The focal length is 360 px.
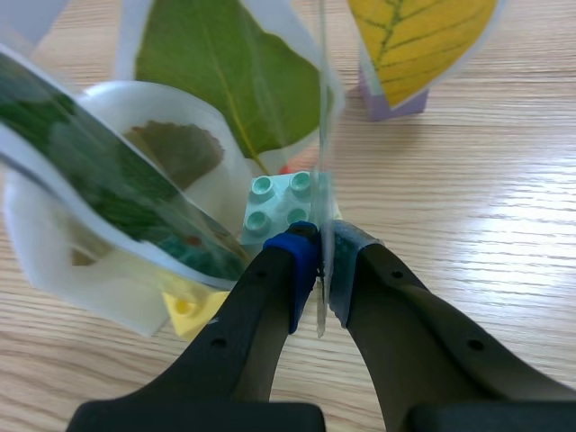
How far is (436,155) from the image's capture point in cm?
18.8

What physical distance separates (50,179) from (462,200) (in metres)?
0.168

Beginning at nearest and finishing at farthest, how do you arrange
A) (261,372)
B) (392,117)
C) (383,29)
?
(261,372)
(383,29)
(392,117)

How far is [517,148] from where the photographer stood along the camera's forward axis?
0.596 feet

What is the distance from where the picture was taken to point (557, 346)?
0.454ft

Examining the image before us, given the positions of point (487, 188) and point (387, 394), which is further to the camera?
point (487, 188)

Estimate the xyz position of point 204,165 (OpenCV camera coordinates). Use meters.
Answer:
(-0.033, -0.022, 0.135)

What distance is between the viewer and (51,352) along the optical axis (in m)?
0.170

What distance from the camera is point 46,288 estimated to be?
0.107m

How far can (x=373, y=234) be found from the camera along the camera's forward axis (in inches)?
6.84

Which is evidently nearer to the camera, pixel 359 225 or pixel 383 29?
pixel 383 29

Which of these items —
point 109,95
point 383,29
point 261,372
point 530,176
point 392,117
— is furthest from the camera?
point 392,117

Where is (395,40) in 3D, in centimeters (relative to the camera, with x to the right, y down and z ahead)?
(4.6, -8.1, 15.4)

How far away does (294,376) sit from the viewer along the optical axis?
151 millimetres

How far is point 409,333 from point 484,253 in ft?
0.347

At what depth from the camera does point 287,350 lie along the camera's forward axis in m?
0.156

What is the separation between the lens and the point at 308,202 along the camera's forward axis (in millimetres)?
137

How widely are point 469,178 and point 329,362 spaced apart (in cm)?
11.4

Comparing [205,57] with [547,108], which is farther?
[547,108]

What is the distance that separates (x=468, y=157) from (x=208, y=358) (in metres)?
0.172

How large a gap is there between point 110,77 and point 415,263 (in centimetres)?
26.0

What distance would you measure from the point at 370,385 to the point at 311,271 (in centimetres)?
6.5

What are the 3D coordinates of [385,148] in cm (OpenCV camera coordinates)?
(5.2, -4.1, 19.5)
